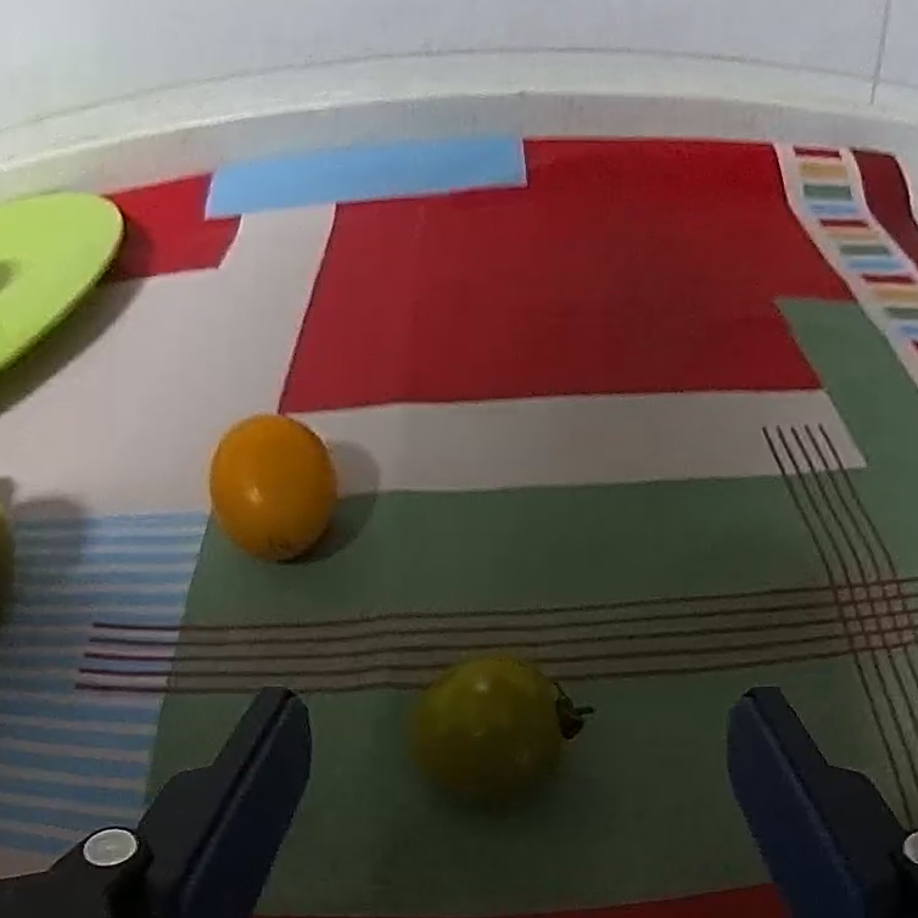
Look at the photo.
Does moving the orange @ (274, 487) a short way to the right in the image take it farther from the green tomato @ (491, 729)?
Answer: No.
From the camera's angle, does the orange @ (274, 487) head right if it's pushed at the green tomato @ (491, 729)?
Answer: Yes.
